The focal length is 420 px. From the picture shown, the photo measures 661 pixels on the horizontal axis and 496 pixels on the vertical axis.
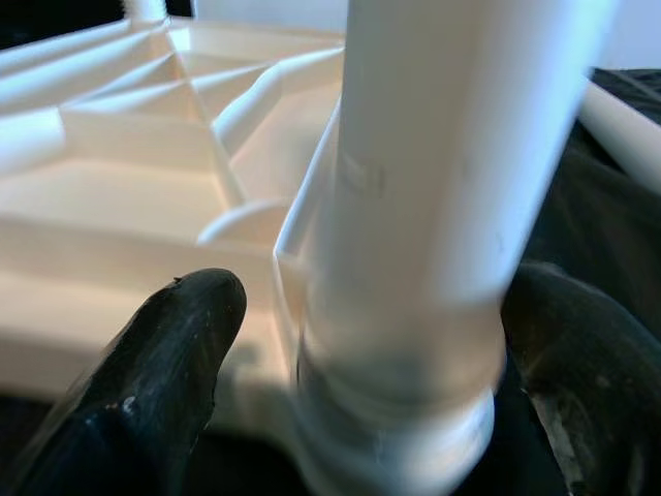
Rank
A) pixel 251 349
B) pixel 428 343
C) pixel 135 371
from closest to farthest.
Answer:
pixel 135 371 → pixel 428 343 → pixel 251 349

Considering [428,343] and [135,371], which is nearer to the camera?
[135,371]

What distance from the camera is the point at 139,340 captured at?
6.6 centimetres

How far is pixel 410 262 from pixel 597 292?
0.111 feet

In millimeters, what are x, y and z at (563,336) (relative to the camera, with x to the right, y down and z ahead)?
(40, 17, 71)

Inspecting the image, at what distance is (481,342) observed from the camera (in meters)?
0.092

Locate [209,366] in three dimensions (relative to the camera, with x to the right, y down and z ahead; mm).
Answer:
(-23, 24, 77)

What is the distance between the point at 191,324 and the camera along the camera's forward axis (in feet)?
0.237

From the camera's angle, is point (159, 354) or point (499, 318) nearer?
point (159, 354)

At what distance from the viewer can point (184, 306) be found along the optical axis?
7.5cm

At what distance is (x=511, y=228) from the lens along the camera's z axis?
3.06 inches

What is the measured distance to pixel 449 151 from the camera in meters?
0.065

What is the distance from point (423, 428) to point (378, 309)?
3.6 cm

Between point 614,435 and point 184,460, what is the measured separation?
2.66 inches

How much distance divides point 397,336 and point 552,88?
5.4 cm

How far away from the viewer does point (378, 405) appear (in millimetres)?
98

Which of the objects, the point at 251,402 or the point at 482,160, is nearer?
the point at 482,160

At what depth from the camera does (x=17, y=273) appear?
0.144m

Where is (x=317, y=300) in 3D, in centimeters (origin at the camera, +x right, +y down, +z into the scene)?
(-0.3, 1.5, 10.2)

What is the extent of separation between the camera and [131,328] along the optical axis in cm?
6.9

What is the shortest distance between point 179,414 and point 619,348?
0.228ft

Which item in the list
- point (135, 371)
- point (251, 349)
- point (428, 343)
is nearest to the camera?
point (135, 371)
